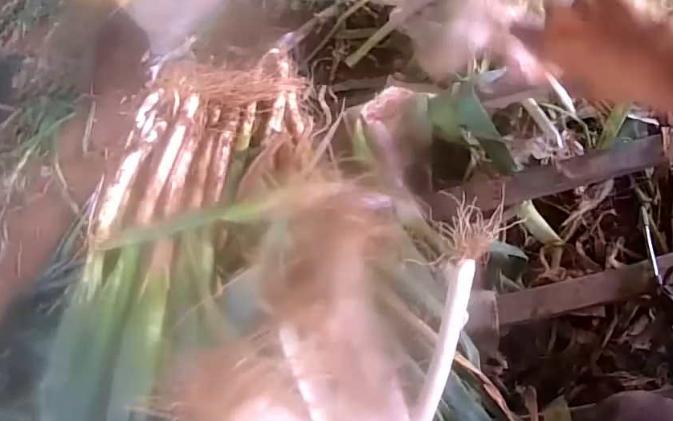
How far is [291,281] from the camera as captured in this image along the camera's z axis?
23.07 inches

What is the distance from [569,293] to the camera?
0.55 m

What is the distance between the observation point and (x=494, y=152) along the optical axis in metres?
0.75

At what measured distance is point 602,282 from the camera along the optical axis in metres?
0.53

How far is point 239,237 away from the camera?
2.126 feet

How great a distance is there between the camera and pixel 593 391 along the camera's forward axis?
2.212ft

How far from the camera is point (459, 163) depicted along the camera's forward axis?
99.9 cm

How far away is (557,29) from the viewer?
307 millimetres
